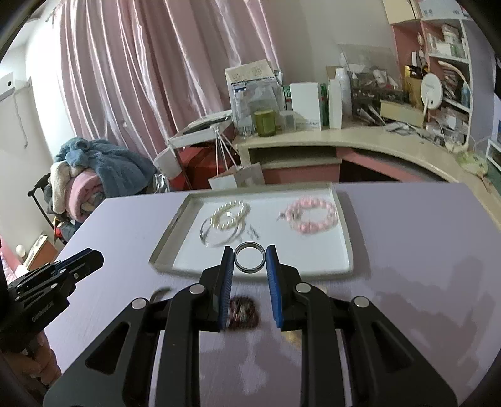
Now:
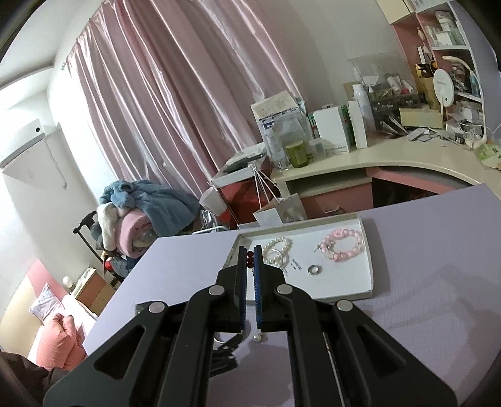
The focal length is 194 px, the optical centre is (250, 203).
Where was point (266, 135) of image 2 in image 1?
[236, 98]
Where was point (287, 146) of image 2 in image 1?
[256, 113]
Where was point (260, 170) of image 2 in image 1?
[222, 134]
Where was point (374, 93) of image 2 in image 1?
[357, 80]
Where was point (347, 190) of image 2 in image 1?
[313, 168]
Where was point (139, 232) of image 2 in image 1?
[89, 194]
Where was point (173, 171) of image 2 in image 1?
[133, 132]
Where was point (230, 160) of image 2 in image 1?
[193, 123]
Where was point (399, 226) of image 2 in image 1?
[376, 204]
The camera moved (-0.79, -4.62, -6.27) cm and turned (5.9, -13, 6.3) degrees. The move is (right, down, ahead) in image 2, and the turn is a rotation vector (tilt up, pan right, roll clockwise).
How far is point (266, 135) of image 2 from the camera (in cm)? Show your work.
In image 1: (236, 98)
Lens distortion: too large to triangulate
Depth by eye ≈ 73.0 cm
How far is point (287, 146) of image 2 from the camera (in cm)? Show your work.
In image 1: (256, 113)
Lens distortion: too large to triangulate
Depth by eye ≈ 73.9 cm
